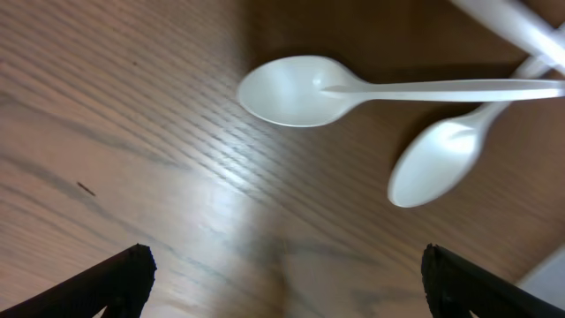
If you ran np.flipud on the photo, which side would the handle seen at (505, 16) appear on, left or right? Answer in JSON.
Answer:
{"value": "right"}
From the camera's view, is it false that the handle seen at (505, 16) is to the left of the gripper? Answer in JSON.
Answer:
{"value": "yes"}
